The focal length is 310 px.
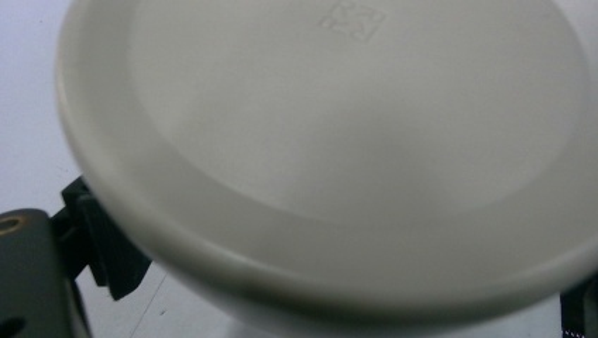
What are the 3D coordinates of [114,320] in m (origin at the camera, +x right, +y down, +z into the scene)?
(-0.092, 0.076, 0.152)

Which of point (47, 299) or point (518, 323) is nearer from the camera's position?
point (47, 299)

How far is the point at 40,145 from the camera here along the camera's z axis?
0.195 m

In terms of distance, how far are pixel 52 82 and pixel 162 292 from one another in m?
0.177

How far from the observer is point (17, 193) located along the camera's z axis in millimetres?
179

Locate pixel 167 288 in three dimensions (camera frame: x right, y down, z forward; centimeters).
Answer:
(-6.9, 6.2, 16.0)

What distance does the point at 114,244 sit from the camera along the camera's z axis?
75 mm

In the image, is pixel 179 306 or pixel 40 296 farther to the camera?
pixel 179 306

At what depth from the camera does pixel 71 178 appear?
0.607ft

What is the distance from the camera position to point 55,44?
237 millimetres

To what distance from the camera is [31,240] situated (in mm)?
66

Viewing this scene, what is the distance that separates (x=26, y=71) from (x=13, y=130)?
54 millimetres

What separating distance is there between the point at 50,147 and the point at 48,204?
4.2 cm

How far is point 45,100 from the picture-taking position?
21.2 cm

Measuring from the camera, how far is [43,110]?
208 millimetres

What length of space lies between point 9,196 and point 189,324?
133 millimetres

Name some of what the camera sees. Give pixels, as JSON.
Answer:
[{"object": "lid", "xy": [353, 141]}]
